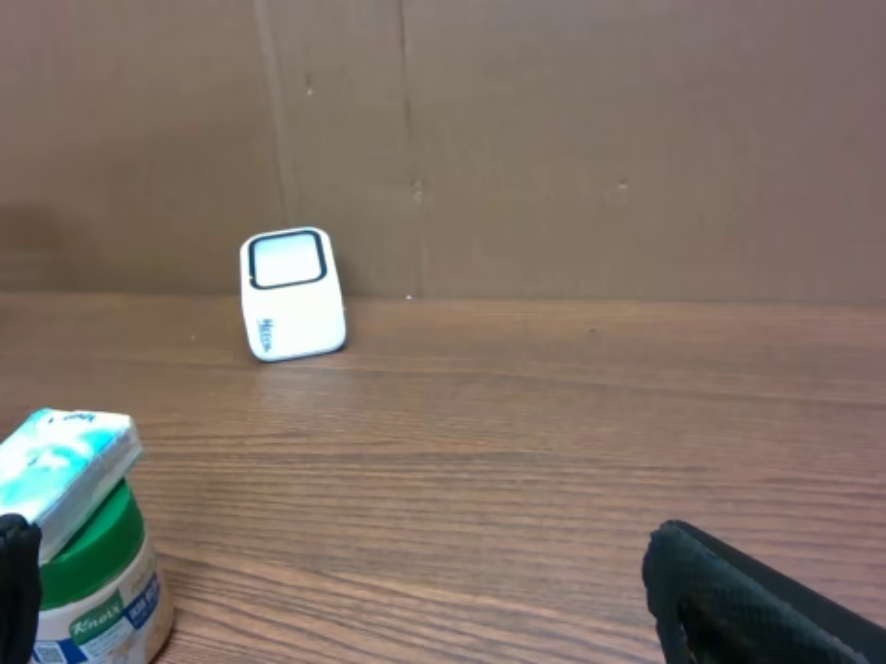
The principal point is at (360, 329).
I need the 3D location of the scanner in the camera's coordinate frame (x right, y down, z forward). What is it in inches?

[-2.4, -0.4, 21.1]

